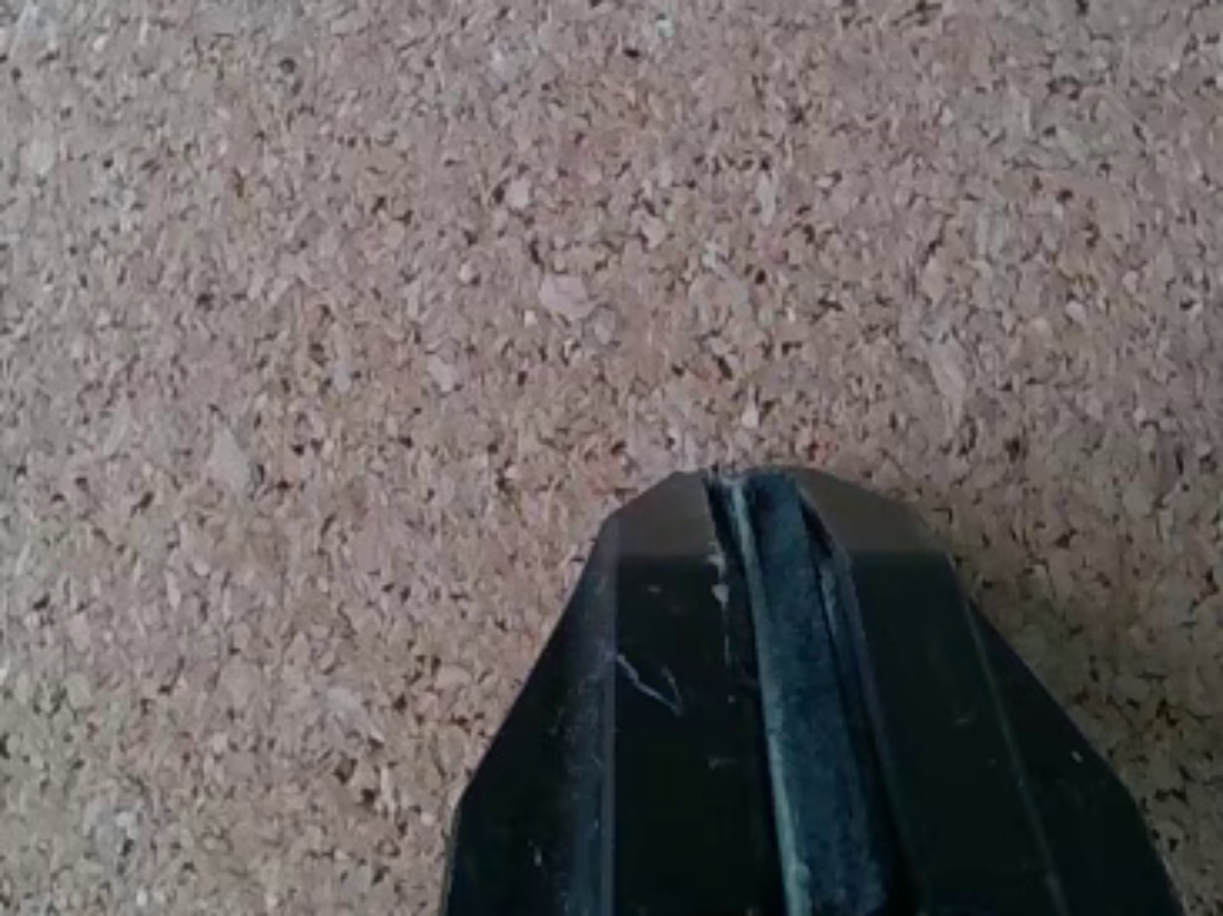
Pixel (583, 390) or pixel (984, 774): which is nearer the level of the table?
Pixel (583, 390).
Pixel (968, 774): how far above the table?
3.8 centimetres.
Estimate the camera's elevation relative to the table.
10.5 centimetres.
